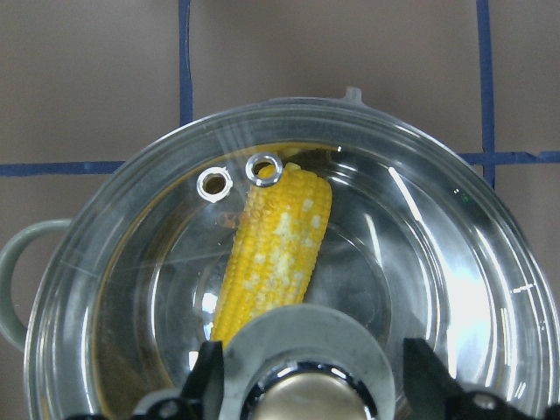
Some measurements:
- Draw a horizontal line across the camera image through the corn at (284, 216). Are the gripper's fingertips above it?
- Nope.
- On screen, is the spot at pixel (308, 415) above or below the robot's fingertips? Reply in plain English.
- The spot at pixel (308, 415) appears below the robot's fingertips in the photo.
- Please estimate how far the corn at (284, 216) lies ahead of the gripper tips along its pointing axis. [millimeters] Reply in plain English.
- In the gripper's forward direction, the gap from the tips to the corn measures 73 millimeters.
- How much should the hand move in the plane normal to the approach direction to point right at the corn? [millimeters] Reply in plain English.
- To point right at the corn, I need to shift 11 millimeters left and 47 millimeters up.
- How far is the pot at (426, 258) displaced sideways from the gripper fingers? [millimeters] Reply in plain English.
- Compared with the fingertips, the pot sits off to the side by 74 millimeters right.
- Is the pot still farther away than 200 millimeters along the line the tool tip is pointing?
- nope
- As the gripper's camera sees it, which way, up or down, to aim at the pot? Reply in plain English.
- As shown by the wrist cam, the gripper reaches the pot in aim by moving up.
